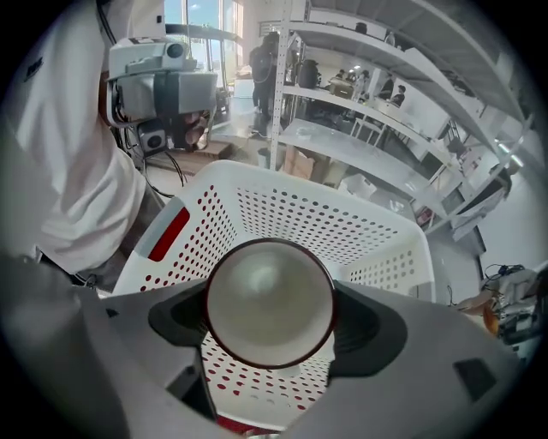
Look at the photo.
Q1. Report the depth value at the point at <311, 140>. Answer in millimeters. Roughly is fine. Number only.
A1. 959

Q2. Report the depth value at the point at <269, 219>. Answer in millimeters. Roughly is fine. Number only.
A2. 262

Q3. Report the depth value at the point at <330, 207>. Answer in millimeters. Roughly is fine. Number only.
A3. 184

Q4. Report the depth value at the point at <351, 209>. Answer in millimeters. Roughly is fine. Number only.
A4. 172

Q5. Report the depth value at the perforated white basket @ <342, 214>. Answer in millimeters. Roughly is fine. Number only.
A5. 185

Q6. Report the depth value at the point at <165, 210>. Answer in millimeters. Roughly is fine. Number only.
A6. 132

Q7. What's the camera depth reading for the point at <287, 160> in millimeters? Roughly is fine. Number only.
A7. 1322

